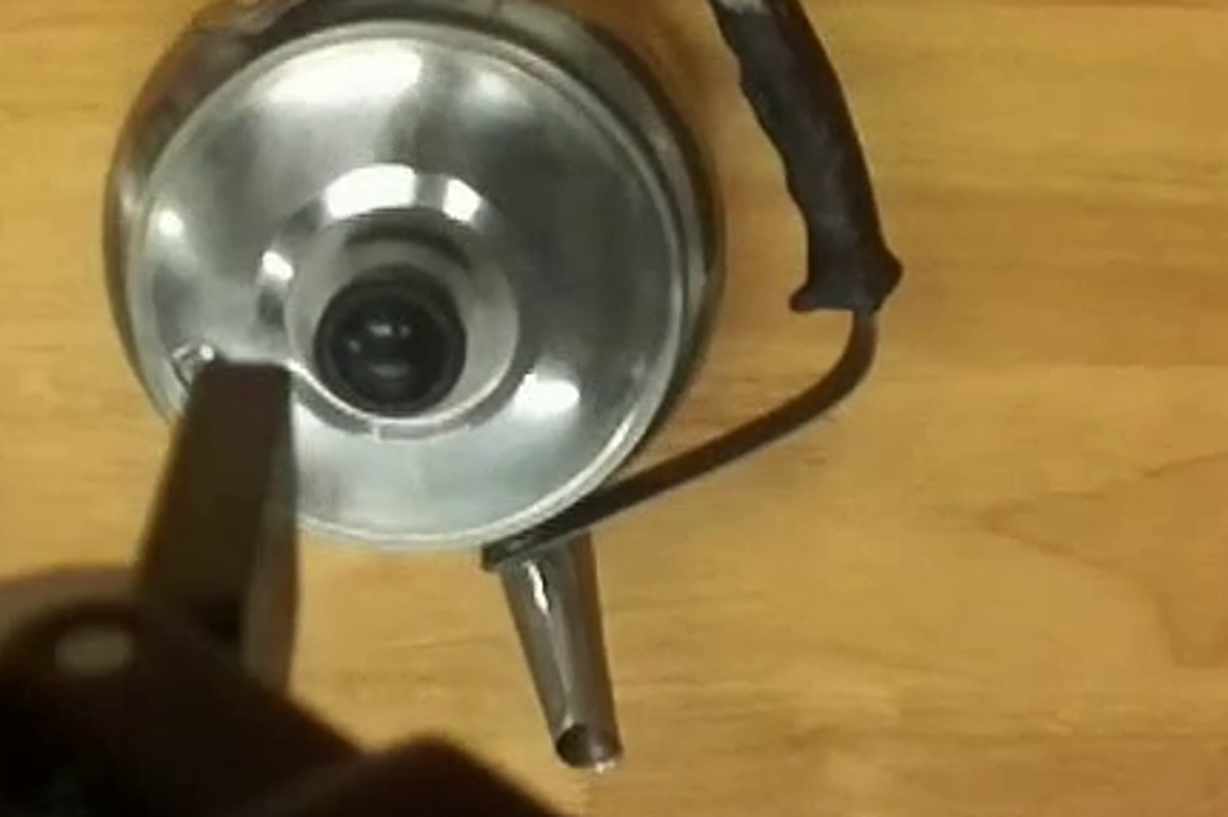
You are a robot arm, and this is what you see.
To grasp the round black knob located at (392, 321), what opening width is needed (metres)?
approx. 0.024 m
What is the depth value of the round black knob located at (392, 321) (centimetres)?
approx. 33.7 cm
